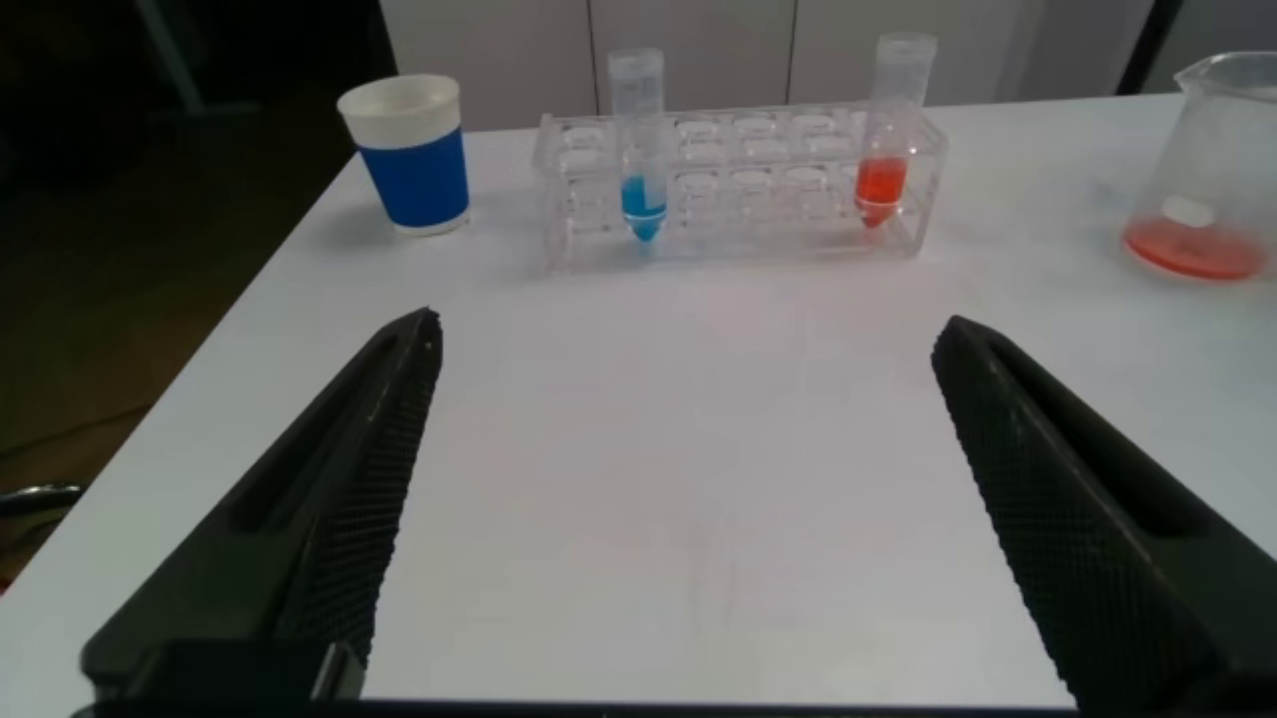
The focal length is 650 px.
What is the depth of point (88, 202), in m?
2.286
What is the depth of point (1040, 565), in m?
0.087
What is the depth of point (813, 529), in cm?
26.4
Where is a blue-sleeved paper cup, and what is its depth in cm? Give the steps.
Location: (427, 178)
Endpoints: (396, 78), (411, 233)
Apparent size = √((411 − 396)² + (233 − 78)²) = 156 px
Real size ≈ 10.6 cm
Distance from the camera = focal length × real size ÷ apparent size = 650 × 10.6 ÷ 156 = 44.2 cm
